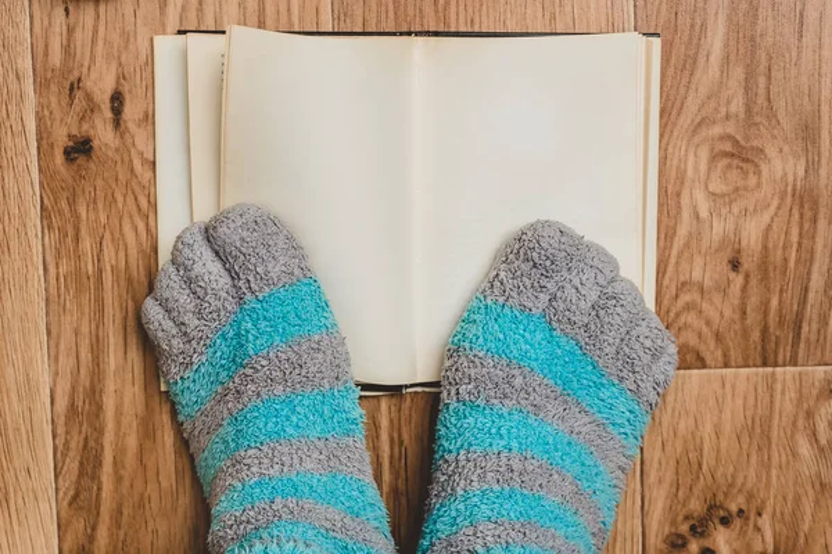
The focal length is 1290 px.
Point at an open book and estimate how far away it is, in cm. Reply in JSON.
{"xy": [423, 164], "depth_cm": 70.4}
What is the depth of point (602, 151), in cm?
71.3
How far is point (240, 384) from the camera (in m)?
0.720
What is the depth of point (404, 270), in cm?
70.8
